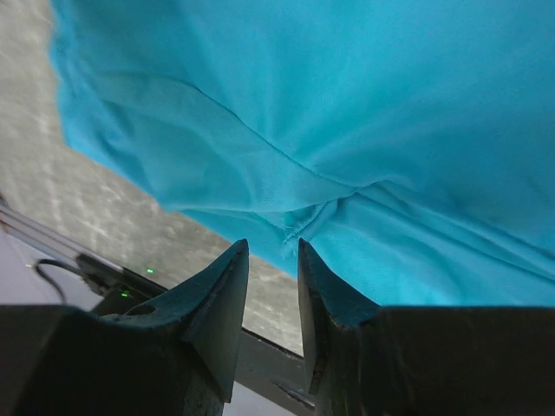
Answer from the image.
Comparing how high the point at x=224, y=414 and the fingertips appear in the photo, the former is lower.
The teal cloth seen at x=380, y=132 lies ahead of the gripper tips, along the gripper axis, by 3.9 cm.
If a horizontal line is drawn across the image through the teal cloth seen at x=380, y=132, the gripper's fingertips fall below it.
